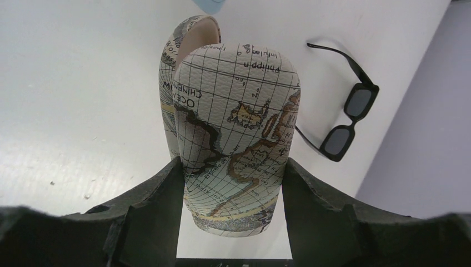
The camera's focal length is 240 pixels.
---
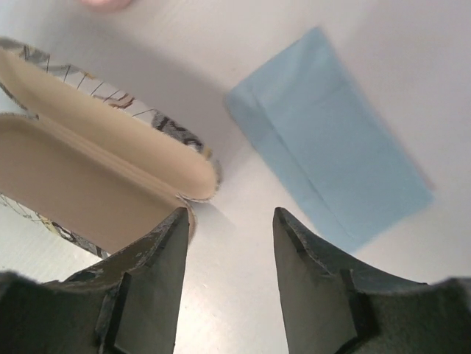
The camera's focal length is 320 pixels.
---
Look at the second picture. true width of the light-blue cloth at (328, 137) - 3.0 inches
